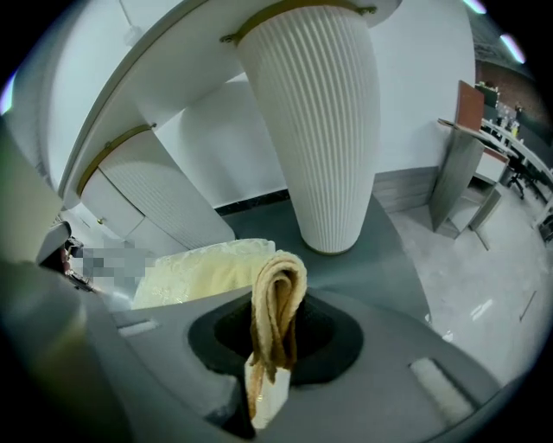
Q1. Is the spot at (389, 172) nearer to the camera than the seat at (204, 268), or the other way round?
A1. the seat at (204, 268)

Q2. I wonder if the white ribbed pedestal at (320, 130) is further away from the camera than the spot at (176, 185). Answer yes or no.
A2. no

Q3. Give me the depth of the spot at (317, 195).
A3. around 32.5 centimetres

Q4. Distance between the white ribbed pedestal at (320, 130) and the spot at (176, 185) please
A4. around 50.7 centimetres

Q5. Of the spot at (168, 182) and the spot at (305, 163), which one is farther from the camera?
A5. the spot at (168, 182)

Q6. whats closer to the camera the spot at (252, 119) or the spot at (262, 227)
A6. the spot at (252, 119)

Q7. Roughly how far is the seat at (204, 268) from the spot at (389, 172) in the actual scene?
A7. around 104.8 centimetres

Q8. The spot at (252, 119) and the spot at (168, 182): distance?
A8. around 45.6 centimetres

